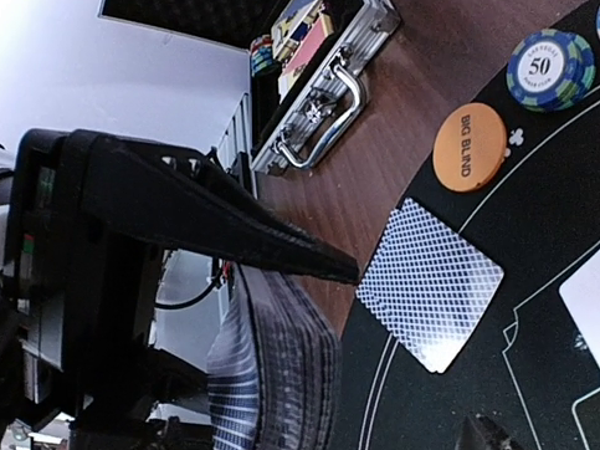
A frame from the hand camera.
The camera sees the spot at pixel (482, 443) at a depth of 0.077 m.
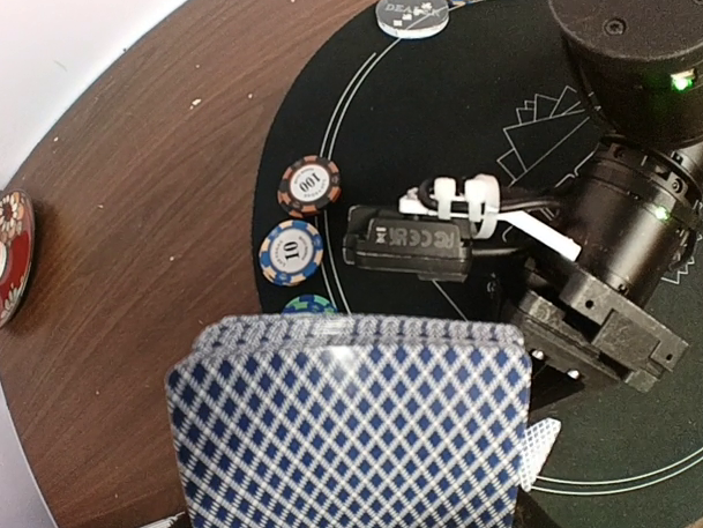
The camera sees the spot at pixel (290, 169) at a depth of 0.251 m.
